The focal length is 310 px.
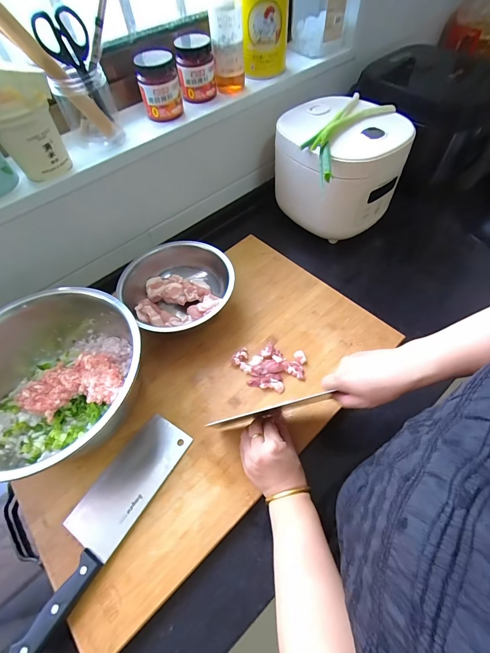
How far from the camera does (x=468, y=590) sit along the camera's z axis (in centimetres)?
12.9

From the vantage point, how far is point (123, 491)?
1.363 ft

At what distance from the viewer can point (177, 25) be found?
1.972 feet

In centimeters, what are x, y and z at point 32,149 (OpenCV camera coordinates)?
(-30.6, -25.4, 44.1)

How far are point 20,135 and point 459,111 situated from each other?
0.73m

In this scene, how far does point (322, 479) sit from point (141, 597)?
1.141ft

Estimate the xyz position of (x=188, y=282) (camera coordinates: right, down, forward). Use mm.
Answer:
(-108, -85, 592)

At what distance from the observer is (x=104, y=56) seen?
0.55 m

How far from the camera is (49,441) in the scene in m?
0.43

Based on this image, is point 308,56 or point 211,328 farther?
point 308,56

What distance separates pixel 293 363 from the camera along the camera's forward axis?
1.634 feet

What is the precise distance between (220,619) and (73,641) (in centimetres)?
16.6

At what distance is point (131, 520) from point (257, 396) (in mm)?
234

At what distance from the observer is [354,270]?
99.8cm

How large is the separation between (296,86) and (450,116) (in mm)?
302

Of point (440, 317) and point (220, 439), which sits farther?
point (440, 317)

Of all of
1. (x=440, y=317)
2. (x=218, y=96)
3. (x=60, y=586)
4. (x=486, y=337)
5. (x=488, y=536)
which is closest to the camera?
(x=488, y=536)

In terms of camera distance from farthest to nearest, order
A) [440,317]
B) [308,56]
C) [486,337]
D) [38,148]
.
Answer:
[440,317] → [308,56] → [38,148] → [486,337]

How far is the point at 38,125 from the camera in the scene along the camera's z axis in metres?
0.43

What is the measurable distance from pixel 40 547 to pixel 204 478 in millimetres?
220

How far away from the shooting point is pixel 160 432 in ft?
1.51

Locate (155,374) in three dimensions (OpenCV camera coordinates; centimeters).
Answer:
(-15.0, 8.1, 51.2)

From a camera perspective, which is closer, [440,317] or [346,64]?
[346,64]
